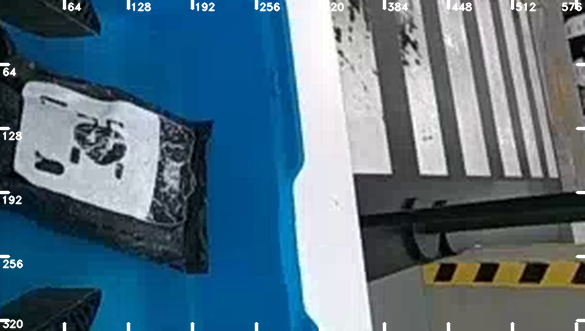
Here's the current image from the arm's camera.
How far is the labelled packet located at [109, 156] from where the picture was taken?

The range from the camera to the labelled packet located at [109, 156] is 0.19 m.

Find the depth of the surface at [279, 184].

The surface at [279, 184] sits 0.24 m from the camera.

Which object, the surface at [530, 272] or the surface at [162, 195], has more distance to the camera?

Seen from the camera, of the surface at [530, 272] and the surface at [162, 195] the further one is the surface at [530, 272].

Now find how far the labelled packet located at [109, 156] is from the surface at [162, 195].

A straight line from the surface at [162, 195] to the labelled packet located at [109, 156] would be 0.03 m long.

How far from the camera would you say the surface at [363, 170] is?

The depth of the surface at [363, 170] is 1.95 m.

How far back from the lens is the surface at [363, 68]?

By my estimate, the surface at [363, 68] is 2.11 m from the camera.

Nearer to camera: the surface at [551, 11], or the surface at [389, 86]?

Between the surface at [551, 11] and the surface at [389, 86], the lens is nearest to the surface at [389, 86].

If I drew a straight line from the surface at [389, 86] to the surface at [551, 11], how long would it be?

The segment joining the surface at [389, 86] and the surface at [551, 11] has a length of 4.94 m.

